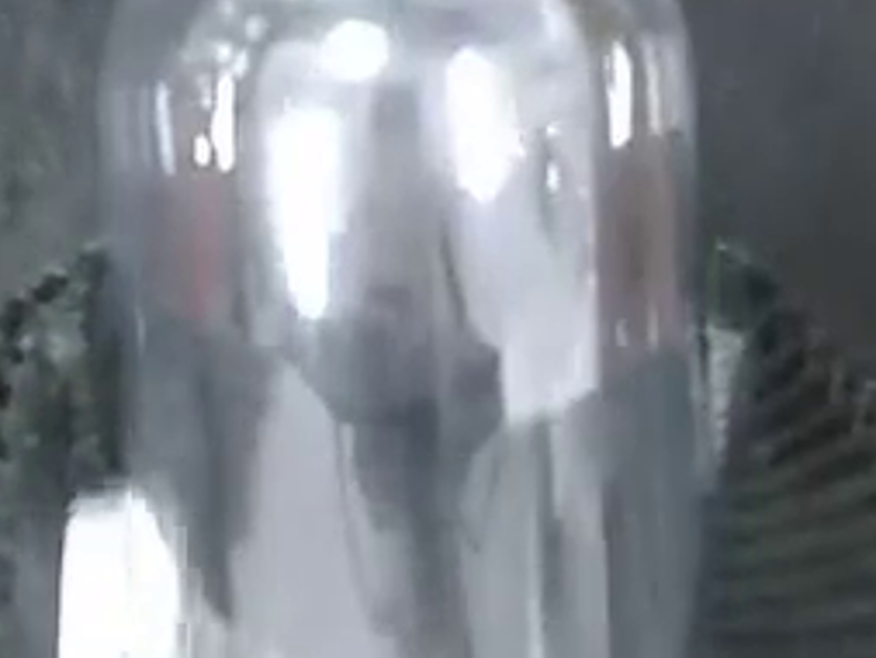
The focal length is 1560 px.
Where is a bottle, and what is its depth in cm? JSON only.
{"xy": [396, 98], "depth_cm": 10.7}
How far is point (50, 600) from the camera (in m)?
0.101
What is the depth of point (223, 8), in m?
0.114
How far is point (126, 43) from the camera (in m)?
0.124
